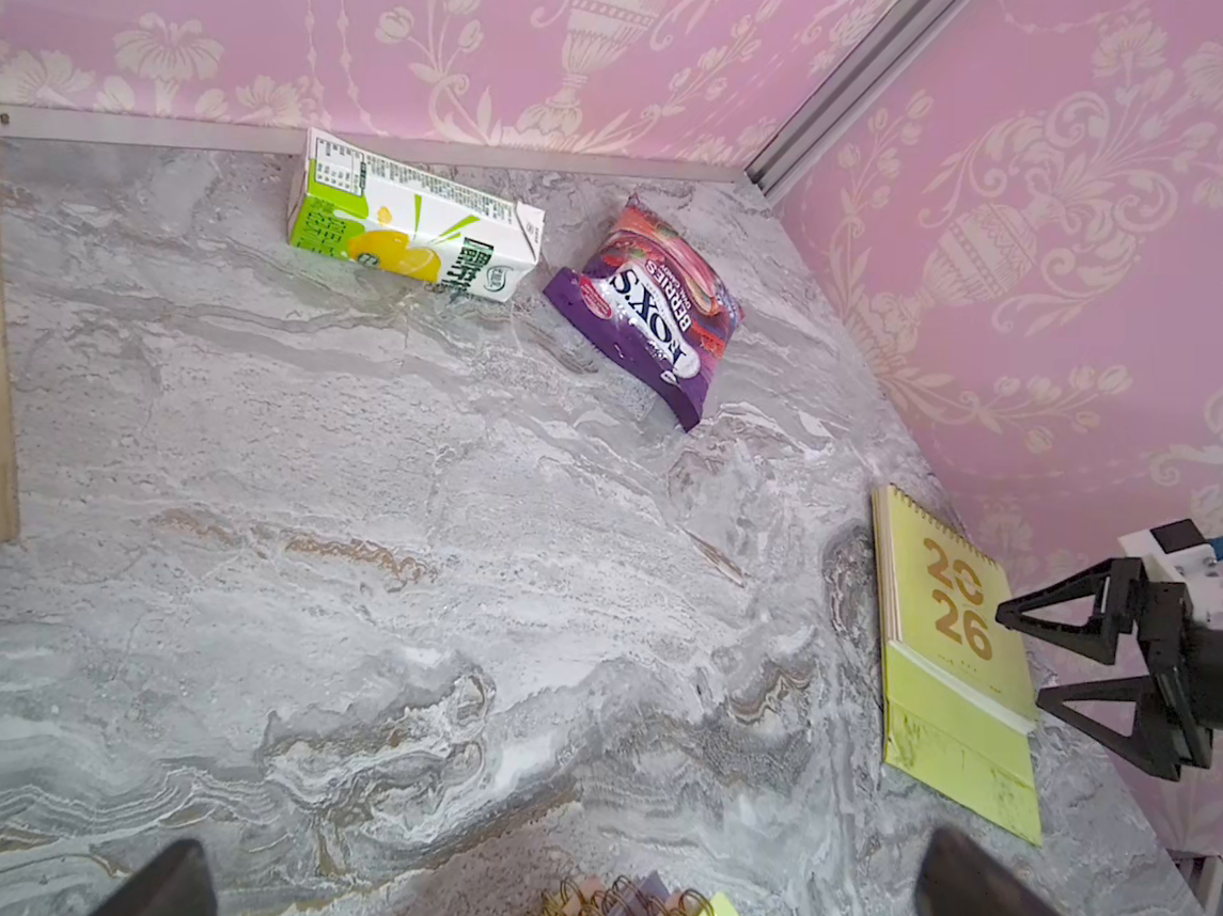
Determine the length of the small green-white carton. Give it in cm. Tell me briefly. 13.7 centimeters end to end.
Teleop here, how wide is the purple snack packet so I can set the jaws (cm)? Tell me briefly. roughly 11.2 centimeters
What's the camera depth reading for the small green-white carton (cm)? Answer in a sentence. I'd say 37.9 centimeters.
